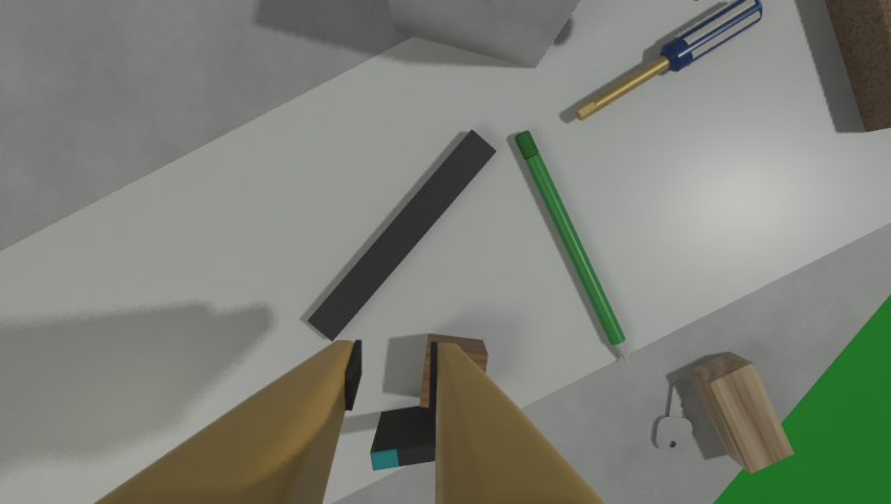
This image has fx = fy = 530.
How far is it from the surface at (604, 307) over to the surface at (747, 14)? 17 centimetres
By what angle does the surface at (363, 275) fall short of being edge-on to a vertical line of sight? 90 deg
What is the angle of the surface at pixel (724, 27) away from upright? 82 deg
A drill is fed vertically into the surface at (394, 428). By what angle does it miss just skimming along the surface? 0 deg
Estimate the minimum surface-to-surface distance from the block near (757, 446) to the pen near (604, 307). 4 centimetres
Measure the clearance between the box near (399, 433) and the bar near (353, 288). 5 centimetres
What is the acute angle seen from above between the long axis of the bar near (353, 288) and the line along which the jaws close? 51 deg
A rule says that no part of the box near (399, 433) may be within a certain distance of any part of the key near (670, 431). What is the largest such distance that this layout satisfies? 13 centimetres
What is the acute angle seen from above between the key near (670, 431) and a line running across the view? 83 deg
